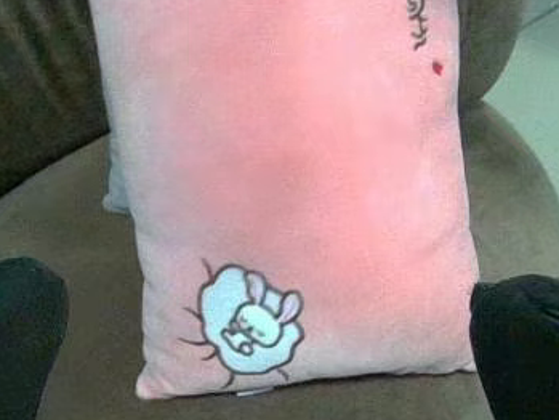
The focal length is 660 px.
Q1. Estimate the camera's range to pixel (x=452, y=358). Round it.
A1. 53 cm from the camera.

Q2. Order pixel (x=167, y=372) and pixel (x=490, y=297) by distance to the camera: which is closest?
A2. Pretty sure it's pixel (x=490, y=297).

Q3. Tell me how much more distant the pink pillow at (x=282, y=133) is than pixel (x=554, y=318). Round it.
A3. About 35 cm.

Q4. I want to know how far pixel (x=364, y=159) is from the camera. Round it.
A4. Somewhere near 45 cm.

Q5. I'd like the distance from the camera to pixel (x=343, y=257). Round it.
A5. 46 cm from the camera.

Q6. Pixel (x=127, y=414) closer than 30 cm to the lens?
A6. no

